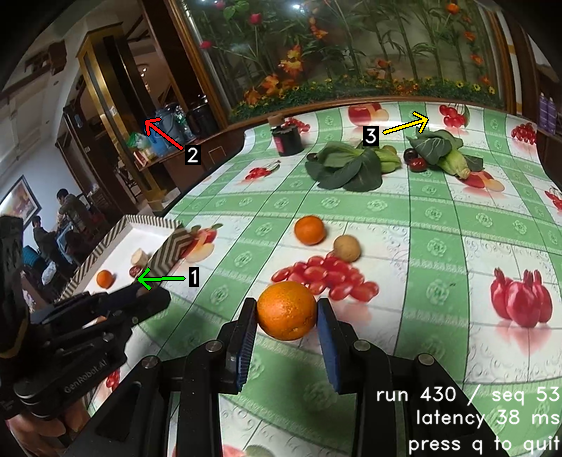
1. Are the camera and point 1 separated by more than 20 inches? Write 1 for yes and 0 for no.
0
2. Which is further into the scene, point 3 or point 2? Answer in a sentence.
From the camera's viewpoint, the farther of point 3 and point 2 is point 2.
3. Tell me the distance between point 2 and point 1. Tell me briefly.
distance from point 2 to point 1 is roughly 69 inches
